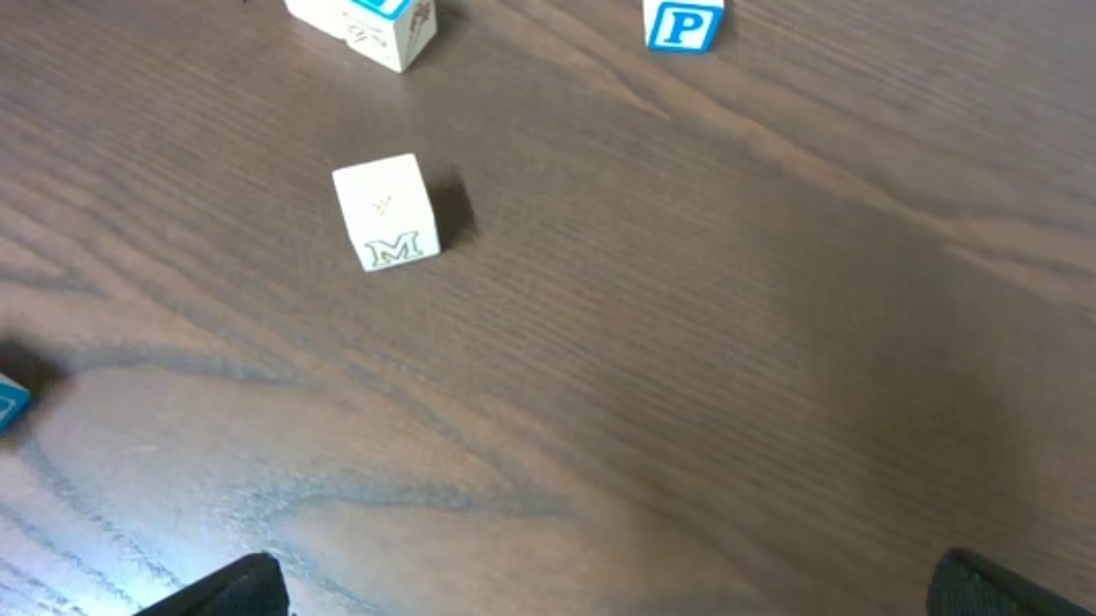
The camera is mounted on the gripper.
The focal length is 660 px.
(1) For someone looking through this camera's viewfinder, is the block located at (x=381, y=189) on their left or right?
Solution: left
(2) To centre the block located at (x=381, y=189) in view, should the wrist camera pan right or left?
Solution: left
